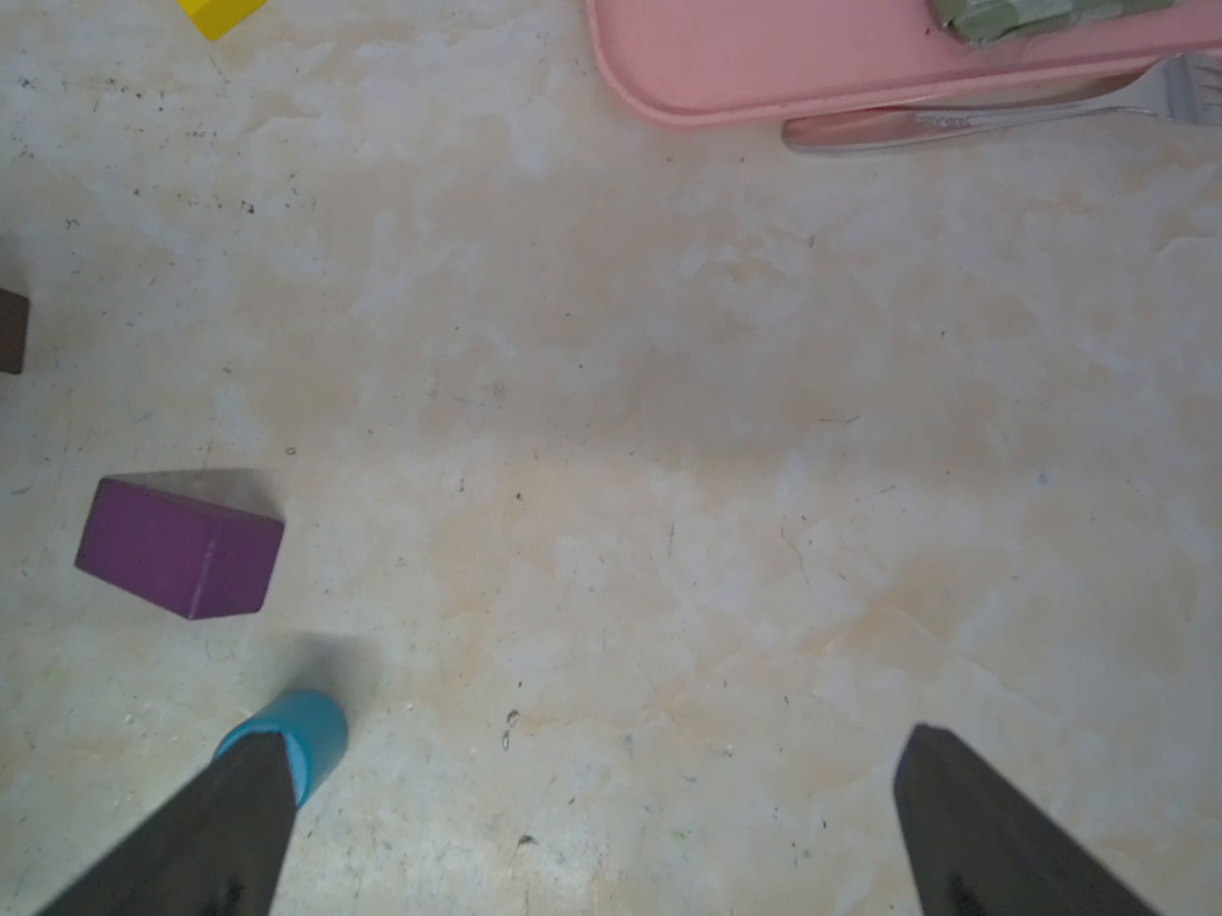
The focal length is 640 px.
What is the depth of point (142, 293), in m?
0.226
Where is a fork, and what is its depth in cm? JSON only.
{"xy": [1194, 92], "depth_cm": 24.3}
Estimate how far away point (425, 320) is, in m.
0.230
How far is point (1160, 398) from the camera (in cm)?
24.2
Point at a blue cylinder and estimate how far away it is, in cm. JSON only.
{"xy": [305, 715], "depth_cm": 19.9}
